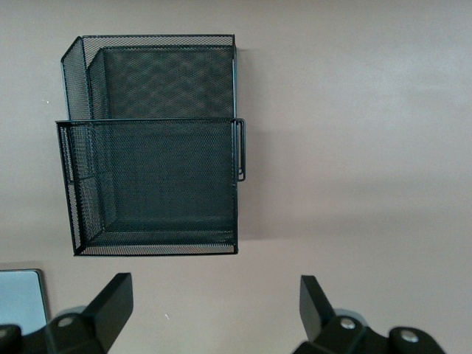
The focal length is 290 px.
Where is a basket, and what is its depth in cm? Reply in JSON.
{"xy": [153, 154], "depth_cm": 54.1}
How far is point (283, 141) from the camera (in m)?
0.547
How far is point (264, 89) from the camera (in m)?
0.530
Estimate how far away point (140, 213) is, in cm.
56.1
